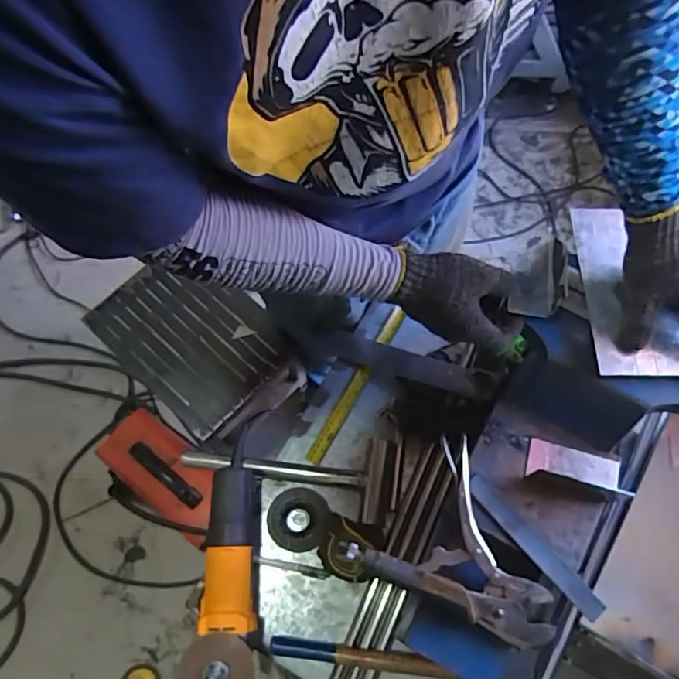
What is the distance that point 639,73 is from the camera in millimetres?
423

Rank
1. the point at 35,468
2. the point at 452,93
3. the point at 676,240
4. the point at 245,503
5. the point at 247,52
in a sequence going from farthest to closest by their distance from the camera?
the point at 35,468, the point at 245,503, the point at 676,240, the point at 452,93, the point at 247,52

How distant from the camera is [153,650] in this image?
3.638ft

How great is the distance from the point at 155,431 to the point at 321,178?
84.5cm

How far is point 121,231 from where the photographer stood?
384mm

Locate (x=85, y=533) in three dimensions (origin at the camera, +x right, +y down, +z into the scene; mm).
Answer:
(-596, 464, 1220)

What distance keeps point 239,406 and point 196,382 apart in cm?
9.5

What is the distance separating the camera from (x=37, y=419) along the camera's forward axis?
4.380 feet

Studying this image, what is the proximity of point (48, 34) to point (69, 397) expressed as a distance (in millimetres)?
1296

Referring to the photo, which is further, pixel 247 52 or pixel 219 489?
pixel 219 489

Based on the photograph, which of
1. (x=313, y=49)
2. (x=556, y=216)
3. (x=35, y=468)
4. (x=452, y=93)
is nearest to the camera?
(x=313, y=49)

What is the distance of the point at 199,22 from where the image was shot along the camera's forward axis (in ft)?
0.83

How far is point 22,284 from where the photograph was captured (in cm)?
148.0

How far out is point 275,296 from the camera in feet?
3.31

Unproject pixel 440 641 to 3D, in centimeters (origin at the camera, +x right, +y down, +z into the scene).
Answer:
(10.4, 31.0, 50.8)

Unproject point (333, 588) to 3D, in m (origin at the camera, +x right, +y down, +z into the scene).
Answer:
(-0.007, 0.337, 0.681)

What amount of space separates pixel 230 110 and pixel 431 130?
6.45 inches

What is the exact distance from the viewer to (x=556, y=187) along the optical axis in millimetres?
1585

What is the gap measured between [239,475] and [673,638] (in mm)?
587

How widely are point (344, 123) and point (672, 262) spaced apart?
1.090 feet

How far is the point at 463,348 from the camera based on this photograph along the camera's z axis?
803 millimetres

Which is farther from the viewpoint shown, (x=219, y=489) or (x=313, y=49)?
(x=219, y=489)

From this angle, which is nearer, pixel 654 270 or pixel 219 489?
pixel 654 270
